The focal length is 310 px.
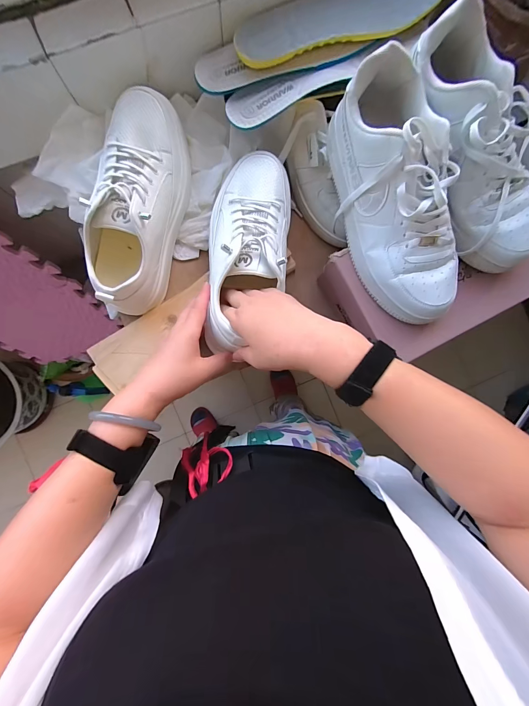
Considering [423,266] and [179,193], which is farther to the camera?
[179,193]

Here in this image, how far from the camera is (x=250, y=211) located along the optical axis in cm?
38.4

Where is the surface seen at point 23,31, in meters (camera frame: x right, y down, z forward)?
(-0.258, -0.343, 0.331)

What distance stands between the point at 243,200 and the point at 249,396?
101.2 centimetres

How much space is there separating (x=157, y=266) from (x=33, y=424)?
1.032 m

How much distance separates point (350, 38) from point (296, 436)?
1.613ft

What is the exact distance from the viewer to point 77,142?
42.0 cm

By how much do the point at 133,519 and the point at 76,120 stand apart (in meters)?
0.497

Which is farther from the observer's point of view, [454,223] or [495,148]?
[454,223]

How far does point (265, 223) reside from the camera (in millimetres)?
376

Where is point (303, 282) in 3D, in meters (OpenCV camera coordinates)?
(0.062, -0.113, 0.497)

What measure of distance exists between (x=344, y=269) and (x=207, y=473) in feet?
0.972

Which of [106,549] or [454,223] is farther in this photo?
[454,223]

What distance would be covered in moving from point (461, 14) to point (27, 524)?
0.618m

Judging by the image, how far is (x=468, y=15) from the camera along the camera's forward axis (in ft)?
1.011

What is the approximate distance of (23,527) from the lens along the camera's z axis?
258 mm

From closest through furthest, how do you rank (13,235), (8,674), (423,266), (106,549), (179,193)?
(8,674) → (106,549) → (423,266) → (179,193) → (13,235)

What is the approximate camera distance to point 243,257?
14.45 inches

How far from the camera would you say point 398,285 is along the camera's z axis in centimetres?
35.8

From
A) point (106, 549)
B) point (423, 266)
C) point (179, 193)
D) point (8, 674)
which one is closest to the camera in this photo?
point (8, 674)

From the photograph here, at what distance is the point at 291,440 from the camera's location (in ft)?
1.267

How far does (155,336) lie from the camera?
44.4 centimetres

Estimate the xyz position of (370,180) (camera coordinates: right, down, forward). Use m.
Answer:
(0.112, -0.183, 0.329)
